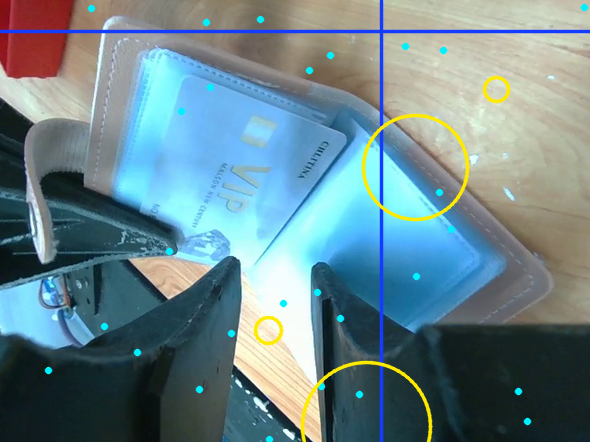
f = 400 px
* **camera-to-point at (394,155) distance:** 0.12 metres
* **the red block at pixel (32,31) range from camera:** 0.24 metres
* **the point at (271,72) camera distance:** 0.11 metres
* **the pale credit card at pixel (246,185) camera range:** 0.14 metres
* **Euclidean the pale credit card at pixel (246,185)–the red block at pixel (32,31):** 0.21 metres
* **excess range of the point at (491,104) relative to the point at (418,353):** 0.08 metres
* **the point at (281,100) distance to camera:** 0.11 metres
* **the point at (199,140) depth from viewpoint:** 0.12 metres
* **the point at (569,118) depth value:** 0.10 metres
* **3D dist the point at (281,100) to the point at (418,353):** 0.09 metres
